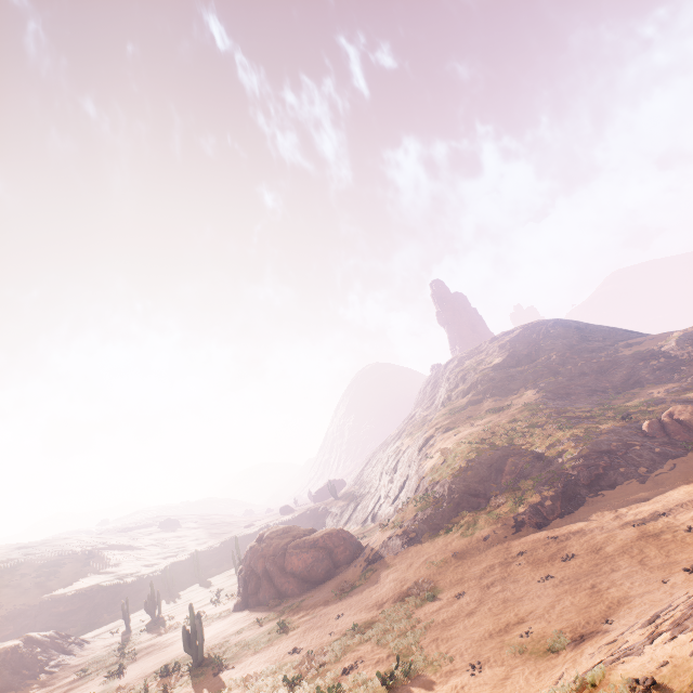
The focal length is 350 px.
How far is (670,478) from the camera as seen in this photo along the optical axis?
2148 cm

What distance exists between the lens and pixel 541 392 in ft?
152

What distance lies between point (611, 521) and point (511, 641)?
11.5 metres

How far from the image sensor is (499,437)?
3338cm

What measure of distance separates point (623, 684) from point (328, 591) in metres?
23.7

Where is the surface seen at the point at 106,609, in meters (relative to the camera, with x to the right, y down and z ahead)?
(-35.06, 38.39, 50.66)

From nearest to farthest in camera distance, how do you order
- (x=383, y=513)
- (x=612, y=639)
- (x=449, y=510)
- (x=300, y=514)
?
(x=612, y=639)
(x=449, y=510)
(x=383, y=513)
(x=300, y=514)

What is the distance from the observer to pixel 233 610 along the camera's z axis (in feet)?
93.5

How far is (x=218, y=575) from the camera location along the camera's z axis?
5641 cm

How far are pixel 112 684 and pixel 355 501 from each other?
42805 millimetres

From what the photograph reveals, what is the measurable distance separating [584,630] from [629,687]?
308 inches

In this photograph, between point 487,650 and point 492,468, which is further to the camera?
point 492,468

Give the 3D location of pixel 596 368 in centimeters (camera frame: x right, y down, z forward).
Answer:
(3403, 303, 4725)

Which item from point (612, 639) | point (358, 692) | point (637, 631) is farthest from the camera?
point (358, 692)

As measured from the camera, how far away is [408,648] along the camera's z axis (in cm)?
1327

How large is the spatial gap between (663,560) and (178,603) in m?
49.9

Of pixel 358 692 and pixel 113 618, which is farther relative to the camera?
pixel 113 618

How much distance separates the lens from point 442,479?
29.8 m

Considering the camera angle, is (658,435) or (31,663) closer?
(658,435)

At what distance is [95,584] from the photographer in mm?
54656

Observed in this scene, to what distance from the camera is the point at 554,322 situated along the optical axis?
6488 cm

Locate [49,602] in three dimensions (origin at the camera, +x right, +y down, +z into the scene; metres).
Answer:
(-43.78, 37.72, 51.03)

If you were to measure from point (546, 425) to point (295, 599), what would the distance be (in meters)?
26.8
